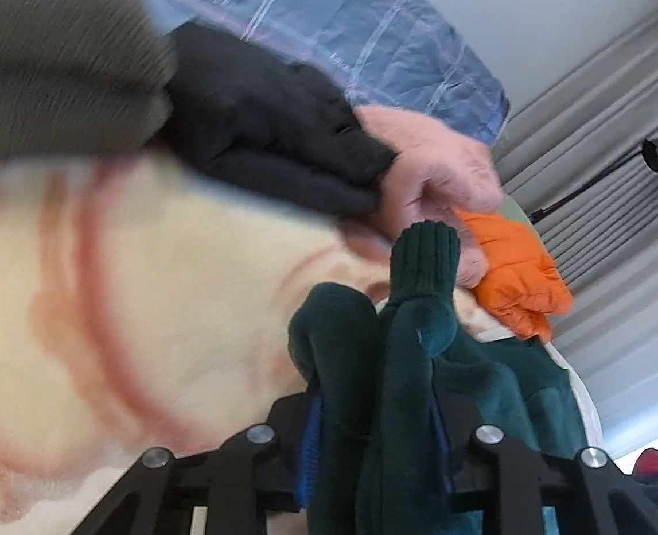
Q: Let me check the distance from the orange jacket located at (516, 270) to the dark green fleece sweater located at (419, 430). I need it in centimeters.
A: 45.6 centimeters
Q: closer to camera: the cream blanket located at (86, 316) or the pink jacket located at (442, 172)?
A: the cream blanket
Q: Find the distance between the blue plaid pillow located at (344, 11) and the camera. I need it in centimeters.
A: 75.1 centimeters
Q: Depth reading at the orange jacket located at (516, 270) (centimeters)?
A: 46.9 centimeters
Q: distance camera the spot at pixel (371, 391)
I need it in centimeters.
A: 11.5 centimeters
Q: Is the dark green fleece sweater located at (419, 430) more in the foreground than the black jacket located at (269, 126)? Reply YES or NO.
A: YES
